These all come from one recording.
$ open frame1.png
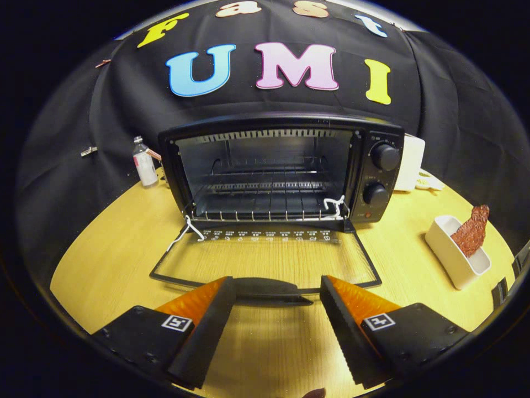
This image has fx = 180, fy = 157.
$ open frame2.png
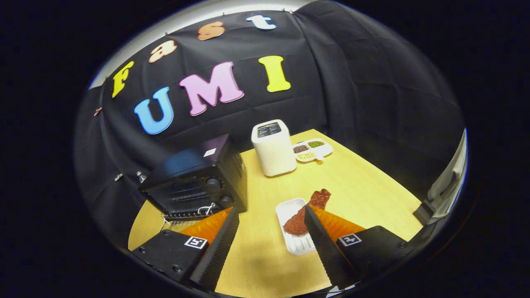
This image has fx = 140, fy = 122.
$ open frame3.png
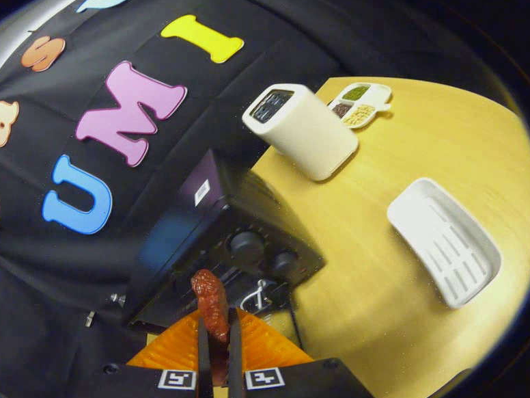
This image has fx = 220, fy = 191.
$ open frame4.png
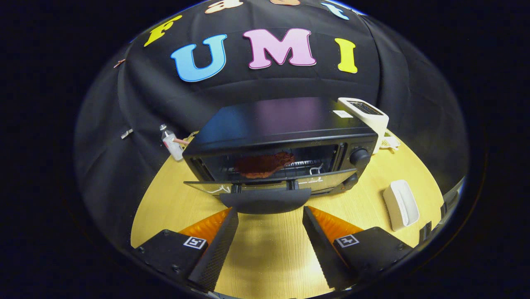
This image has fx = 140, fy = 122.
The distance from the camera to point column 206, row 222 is ten centimetres.
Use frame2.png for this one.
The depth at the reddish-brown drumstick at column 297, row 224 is twenty-two centimetres.
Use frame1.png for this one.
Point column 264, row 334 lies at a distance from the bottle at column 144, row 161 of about fifty-seven centimetres.
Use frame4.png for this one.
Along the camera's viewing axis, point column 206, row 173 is twenty-two centimetres out.
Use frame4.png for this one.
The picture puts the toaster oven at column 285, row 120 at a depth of twenty-two centimetres.
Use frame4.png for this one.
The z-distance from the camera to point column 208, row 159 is twenty-three centimetres.
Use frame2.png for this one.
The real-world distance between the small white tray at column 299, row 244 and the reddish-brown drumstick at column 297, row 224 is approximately five centimetres.
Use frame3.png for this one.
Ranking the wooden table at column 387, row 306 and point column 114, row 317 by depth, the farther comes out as point column 114, row 317.
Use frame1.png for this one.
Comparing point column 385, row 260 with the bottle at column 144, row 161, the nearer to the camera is point column 385, row 260.
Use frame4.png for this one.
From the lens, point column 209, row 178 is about twenty-three centimetres away.
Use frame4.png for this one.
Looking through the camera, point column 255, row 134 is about twenty centimetres away.
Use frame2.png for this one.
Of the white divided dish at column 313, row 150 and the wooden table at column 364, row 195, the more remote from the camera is the white divided dish.
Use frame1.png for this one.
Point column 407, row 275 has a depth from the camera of sixteen centimetres.
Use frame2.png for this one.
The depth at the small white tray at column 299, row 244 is twenty centimetres.
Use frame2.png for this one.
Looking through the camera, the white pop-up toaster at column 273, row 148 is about forty centimetres away.
